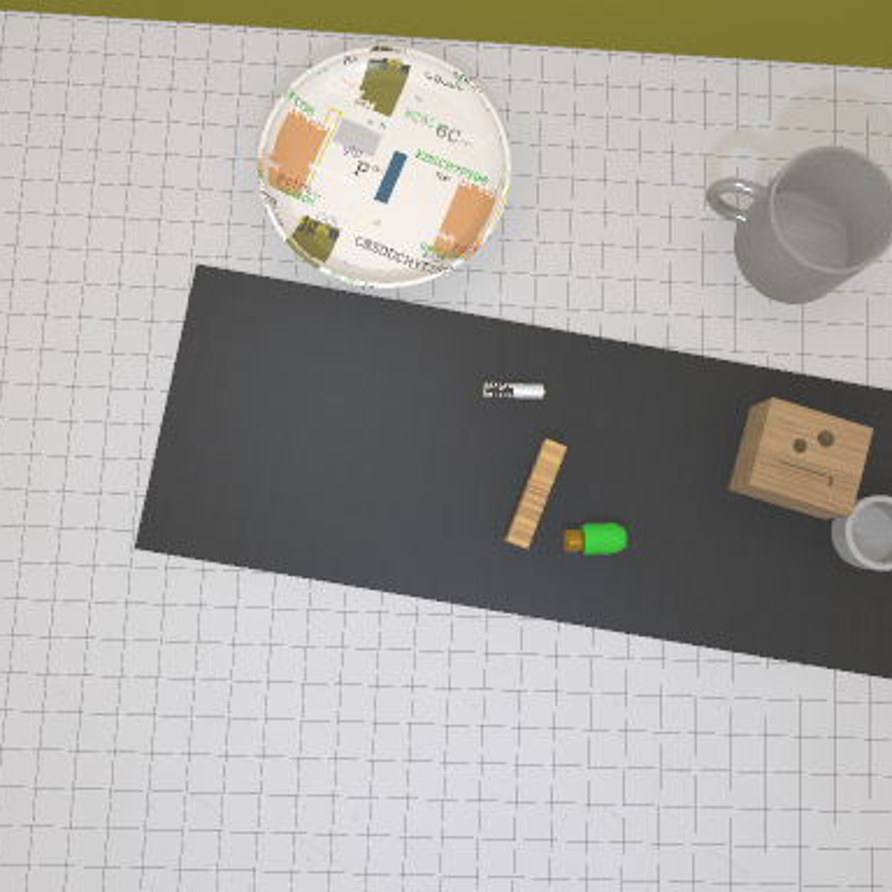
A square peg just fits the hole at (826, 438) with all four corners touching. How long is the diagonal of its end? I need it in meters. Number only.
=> 0.012
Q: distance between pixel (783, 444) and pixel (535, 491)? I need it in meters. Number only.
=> 0.176
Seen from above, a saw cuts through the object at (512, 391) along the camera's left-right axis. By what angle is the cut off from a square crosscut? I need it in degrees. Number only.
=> 88
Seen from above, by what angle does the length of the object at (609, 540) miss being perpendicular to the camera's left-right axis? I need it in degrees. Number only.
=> 87
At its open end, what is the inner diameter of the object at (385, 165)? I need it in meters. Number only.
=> 0.180
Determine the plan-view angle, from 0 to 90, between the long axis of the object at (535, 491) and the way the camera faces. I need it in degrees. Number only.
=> 21
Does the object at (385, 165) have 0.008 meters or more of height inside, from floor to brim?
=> yes
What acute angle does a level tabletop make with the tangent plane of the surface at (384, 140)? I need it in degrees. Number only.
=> 0
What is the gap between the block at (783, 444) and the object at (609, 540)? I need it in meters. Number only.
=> 0.086
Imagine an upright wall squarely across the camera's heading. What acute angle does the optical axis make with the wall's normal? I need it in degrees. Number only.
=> 83
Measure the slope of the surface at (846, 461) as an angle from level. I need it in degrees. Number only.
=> 0
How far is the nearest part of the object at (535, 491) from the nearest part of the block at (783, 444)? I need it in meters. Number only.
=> 0.126
